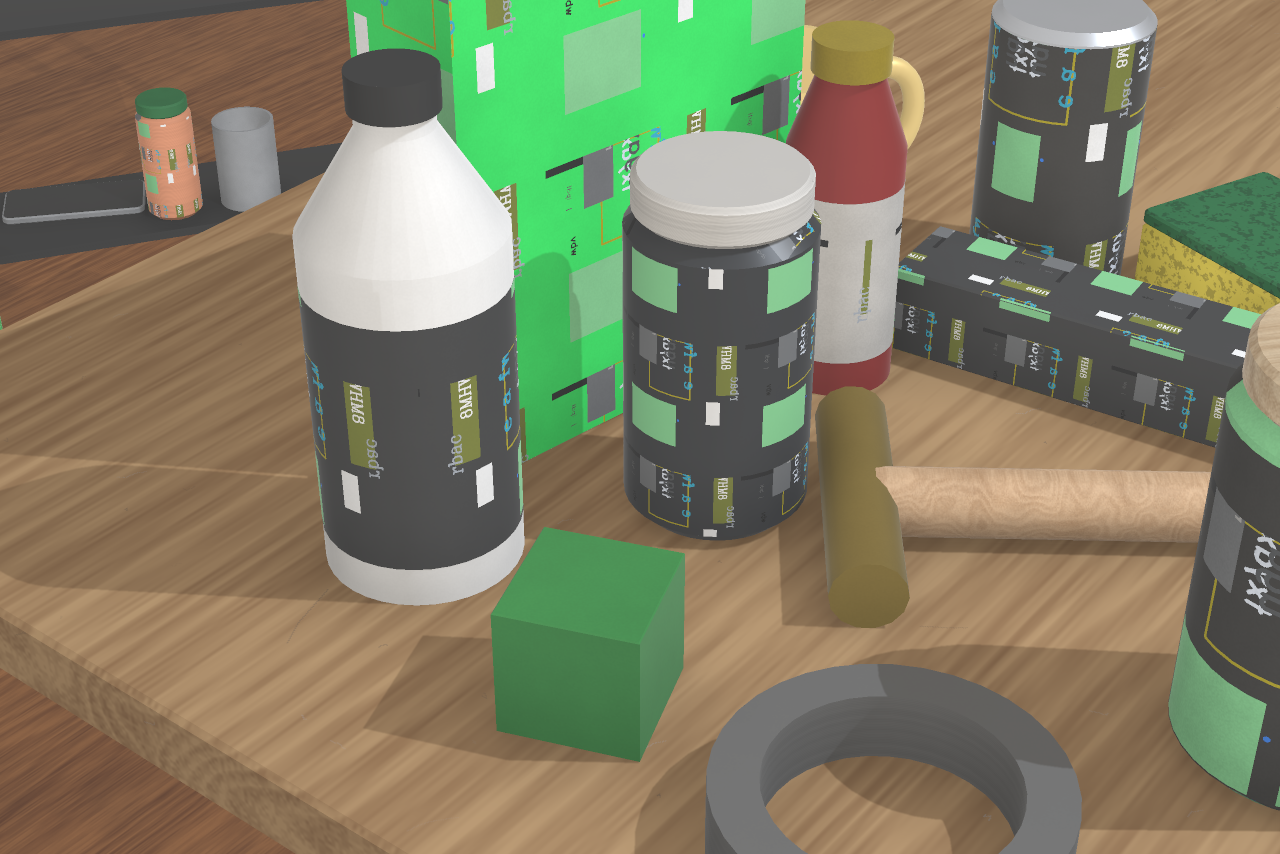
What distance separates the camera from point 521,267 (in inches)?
27.92

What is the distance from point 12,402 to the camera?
0.789m

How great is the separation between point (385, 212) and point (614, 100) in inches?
5.01

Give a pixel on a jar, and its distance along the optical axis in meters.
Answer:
[719, 332], 0.659 meters

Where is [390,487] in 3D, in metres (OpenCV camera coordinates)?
(-0.081, 0.020, 0.655)

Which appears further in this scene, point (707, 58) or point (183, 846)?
point (183, 846)

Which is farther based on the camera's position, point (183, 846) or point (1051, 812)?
point (183, 846)

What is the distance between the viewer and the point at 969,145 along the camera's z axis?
3.235ft

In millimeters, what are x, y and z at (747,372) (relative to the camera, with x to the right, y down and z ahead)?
(36, -18, 668)

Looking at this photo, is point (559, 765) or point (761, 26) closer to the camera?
point (559, 765)

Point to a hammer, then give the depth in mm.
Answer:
(966, 506), 696 mm

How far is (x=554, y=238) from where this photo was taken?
28.14 inches

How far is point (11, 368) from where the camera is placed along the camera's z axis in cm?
81.1

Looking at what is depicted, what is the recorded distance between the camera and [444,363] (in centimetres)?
63.3

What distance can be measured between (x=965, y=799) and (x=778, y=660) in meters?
0.083

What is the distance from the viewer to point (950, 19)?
1.124 meters

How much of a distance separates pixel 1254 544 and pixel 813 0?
65.6 cm

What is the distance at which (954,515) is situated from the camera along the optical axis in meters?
0.697

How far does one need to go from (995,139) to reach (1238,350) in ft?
0.464
